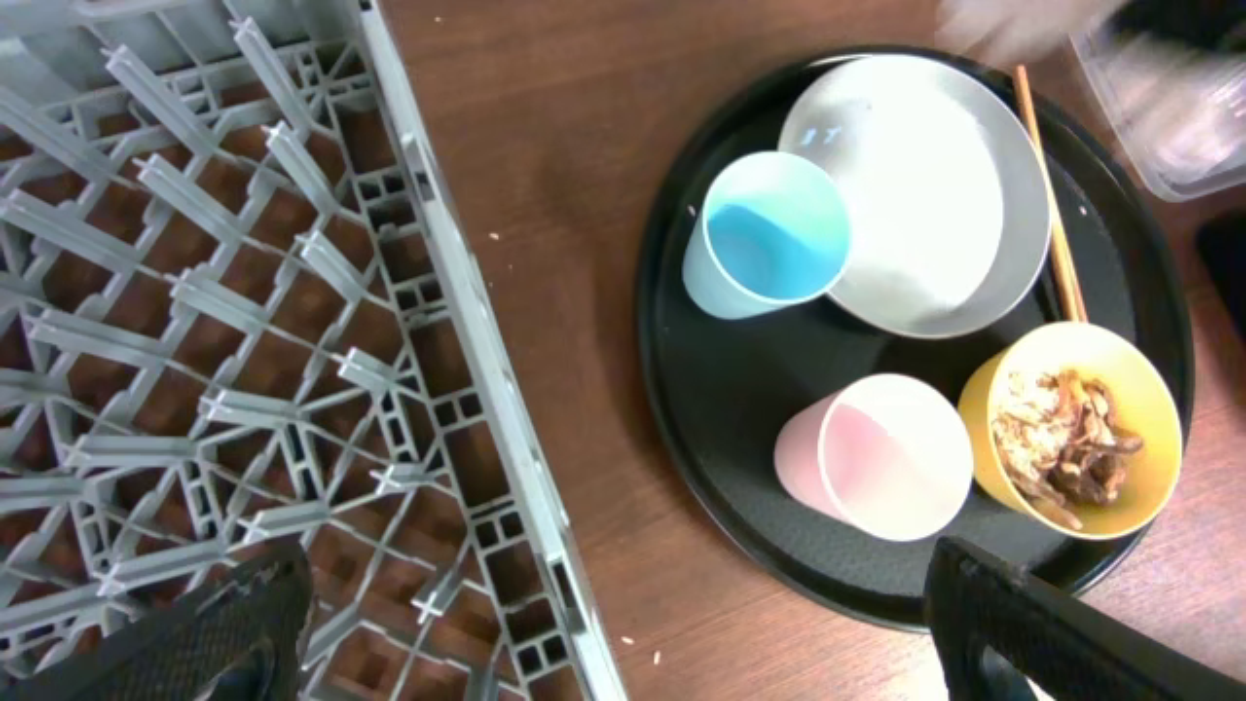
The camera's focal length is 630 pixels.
The round yellow bowl has a width of 12 centimeters.
